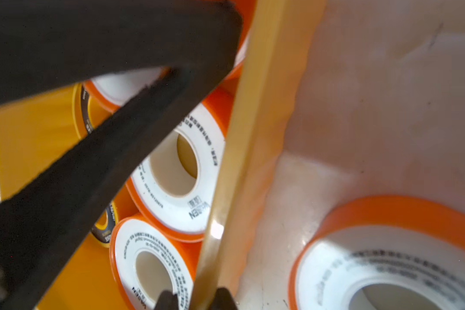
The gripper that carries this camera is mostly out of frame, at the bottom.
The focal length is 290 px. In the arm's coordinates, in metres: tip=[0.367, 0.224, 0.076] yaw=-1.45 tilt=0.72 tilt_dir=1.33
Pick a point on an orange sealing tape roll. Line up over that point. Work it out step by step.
Orange sealing tape roll: at (152, 261)
Spot straight below the gripper: (196, 308)
Error right in the picture ≈ -0.067 m
Error up in the picture ≈ -0.033 m (measured in the arm's xy plane; from this camera angle, the point appears above the landing spot)
Picture right, in the arm's axes = (cos(yaw), sin(yaw)) = (cos(-1.45), sin(-1.45)) = (0.121, -0.993)
Picture up, in the arm's axes = (-sin(yaw), cos(yaw)) = (0.993, 0.121)
Move = error right × picture right + error up × picture up = -0.067 × (0.121, -0.993) + (-0.033) × (0.993, 0.121) = (-0.041, 0.063) m
Target = tip + move = (0.367, 0.224) + (-0.041, 0.063) = (0.326, 0.287) m
Length of the move = √((-0.041)² + 0.063²) = 0.075 m
Lined up before the move (within 0.02 m)? 0.075 ≥ 0.02, so no
